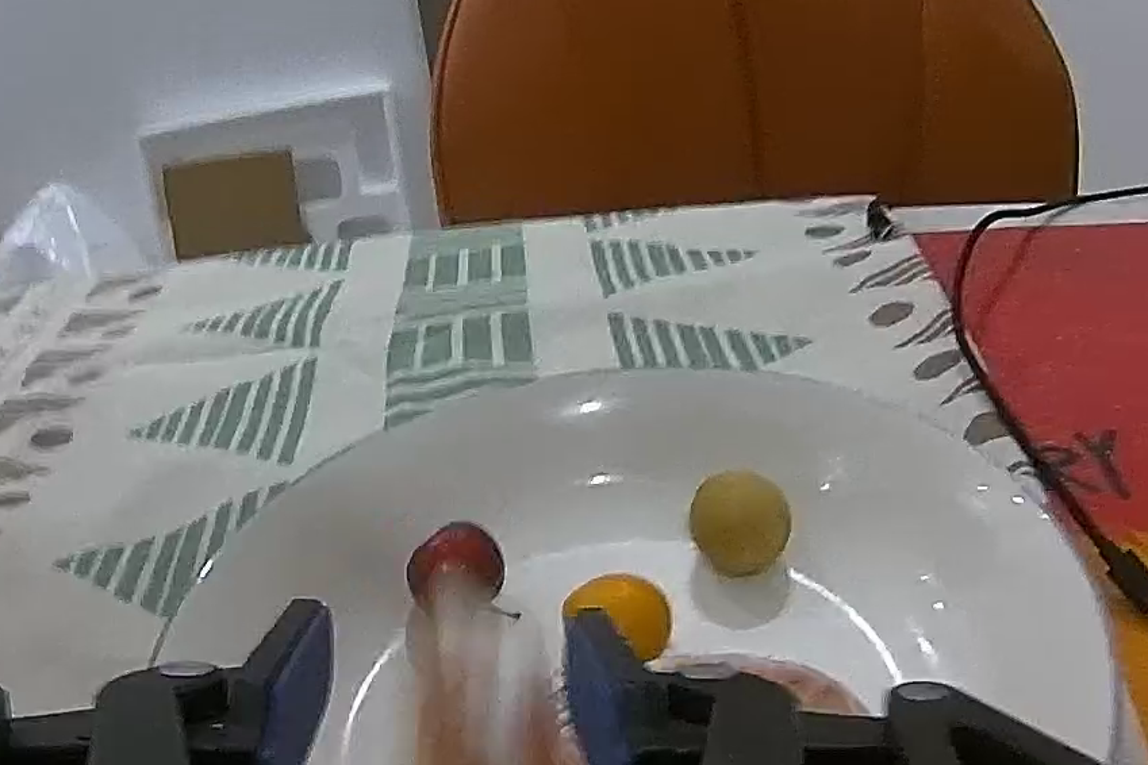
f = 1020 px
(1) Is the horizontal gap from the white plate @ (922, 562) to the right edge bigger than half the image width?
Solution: no
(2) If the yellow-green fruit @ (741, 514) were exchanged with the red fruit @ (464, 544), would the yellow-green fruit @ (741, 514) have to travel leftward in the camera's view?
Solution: yes
